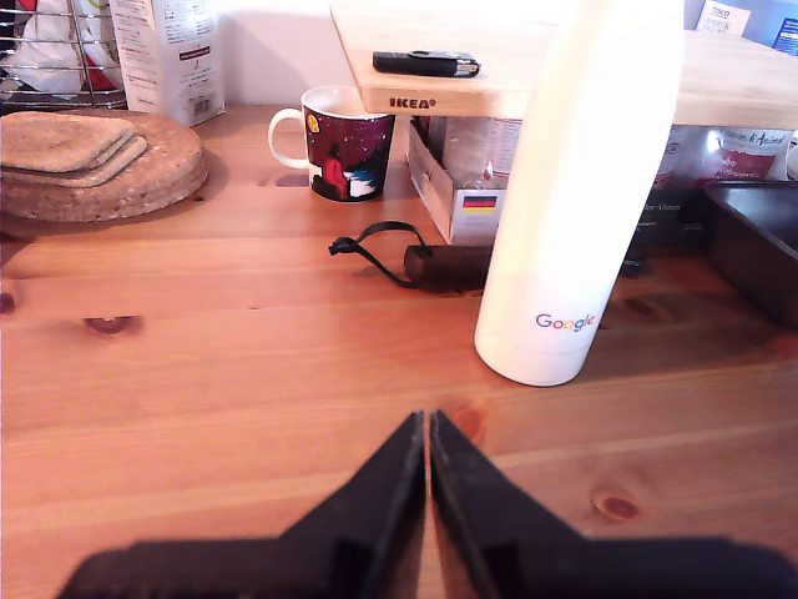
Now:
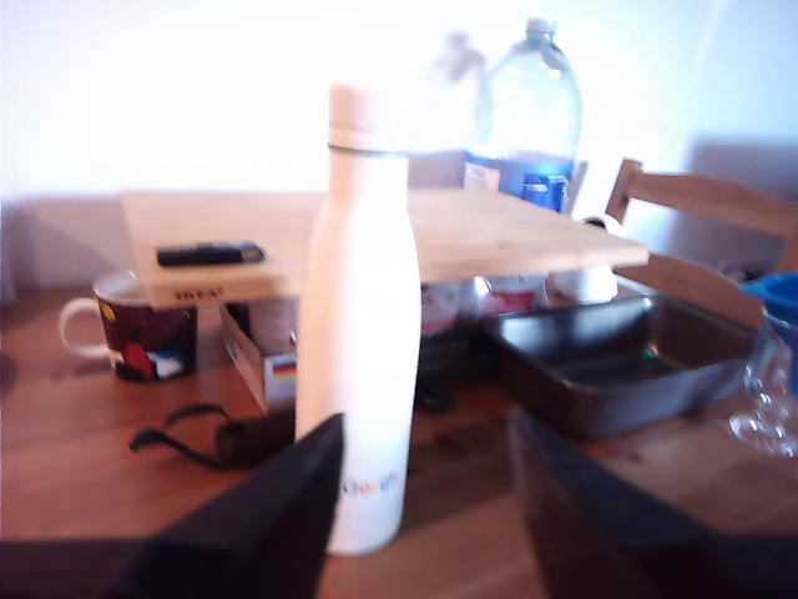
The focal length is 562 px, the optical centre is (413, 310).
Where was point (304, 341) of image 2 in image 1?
[526, 154]
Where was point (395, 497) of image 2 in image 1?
[584, 342]
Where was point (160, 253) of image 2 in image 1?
[375, 56]
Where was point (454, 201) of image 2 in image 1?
[693, 40]
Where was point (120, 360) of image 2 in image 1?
[318, 173]
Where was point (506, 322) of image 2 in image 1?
[732, 188]
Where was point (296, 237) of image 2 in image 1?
[509, 57]
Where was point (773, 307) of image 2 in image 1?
out of view
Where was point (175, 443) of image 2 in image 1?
[367, 255]
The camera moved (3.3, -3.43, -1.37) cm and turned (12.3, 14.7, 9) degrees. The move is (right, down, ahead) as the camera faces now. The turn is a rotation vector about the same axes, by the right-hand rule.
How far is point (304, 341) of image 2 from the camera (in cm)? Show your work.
Same point in image 1: (526, 154)
Lens distortion: small
Corrected for the turn = (526, 154) rotated by (-12.3, -14.7, -9) degrees = (364, 276)
Shift in y = 276 - 341 = -65 px
Pixels from centre = 276 - 310 = -34 px
Depth = (focal length * move down - pixels from centre * move ahead) / shift = (562 * (-3.43) - (-34) * (-1.37)) / (-65) = (-1927.66 - 46.58) / (-65) = -1974.24 / (-65) = 30.4 cm
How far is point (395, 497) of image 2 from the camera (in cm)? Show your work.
Same point in image 1: (584, 342)
Lens distortion: small
Corrected for the turn = (584, 342) rotated by (-12.3, -14.7, -9) degrees = (450, 446)
Shift in x = 450 - 395 = 55 px
Pixels from centre = 450 - 413 = 37 px
Depth = (focal length * move right - pixels from centre * move ahead) / shift = (562 * 3.3 - 37 * (-1.37)) / 55 = (1854.6 - (-50.69)) / 55 = 1905.29 / 55 = 34.6 cm
